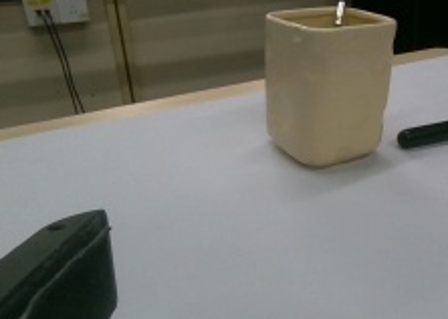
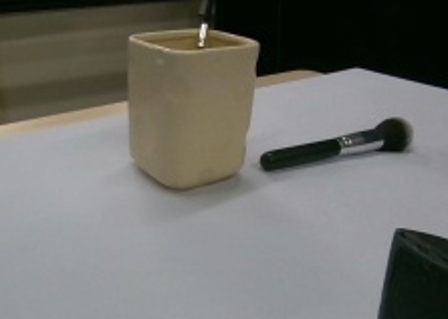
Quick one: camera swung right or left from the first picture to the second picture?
right

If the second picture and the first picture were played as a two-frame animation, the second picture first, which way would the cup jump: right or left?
right

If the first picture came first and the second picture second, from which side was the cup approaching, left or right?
right

